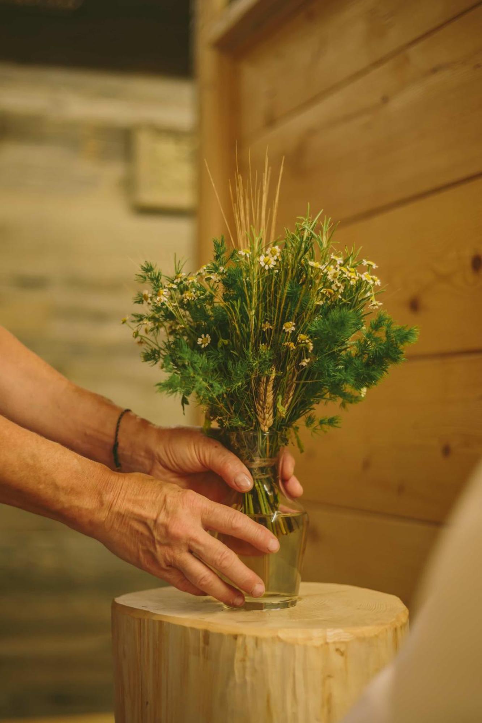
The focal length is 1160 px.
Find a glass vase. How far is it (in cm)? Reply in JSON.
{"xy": [271, 517], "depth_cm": 111.6}
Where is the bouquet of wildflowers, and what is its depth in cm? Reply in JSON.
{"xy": [269, 326], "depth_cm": 109.6}
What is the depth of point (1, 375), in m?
1.315
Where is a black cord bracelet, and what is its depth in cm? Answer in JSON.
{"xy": [116, 440], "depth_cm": 127.3}
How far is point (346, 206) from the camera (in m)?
1.475
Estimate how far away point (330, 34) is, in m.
1.515
